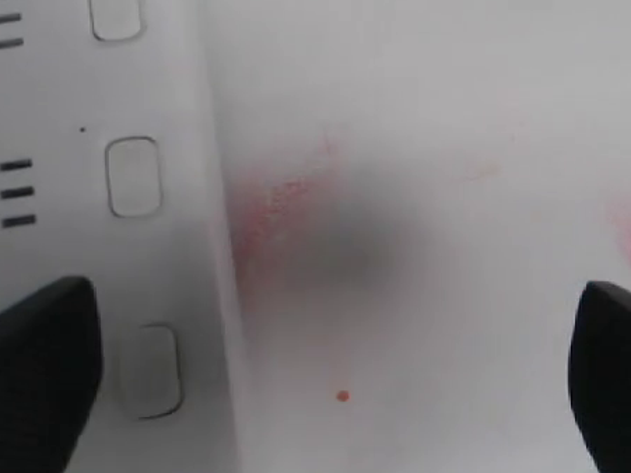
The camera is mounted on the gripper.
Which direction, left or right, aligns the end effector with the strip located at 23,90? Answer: Looks like left.
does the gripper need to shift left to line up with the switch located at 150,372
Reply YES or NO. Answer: YES.
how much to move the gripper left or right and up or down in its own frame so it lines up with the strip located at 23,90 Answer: Move 7.0 centimetres left and 3.6 centimetres up.
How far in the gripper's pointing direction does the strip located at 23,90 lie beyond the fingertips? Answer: Approximately 5.4 centimetres.
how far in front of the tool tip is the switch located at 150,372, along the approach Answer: About 2.1 centimetres, forward only.
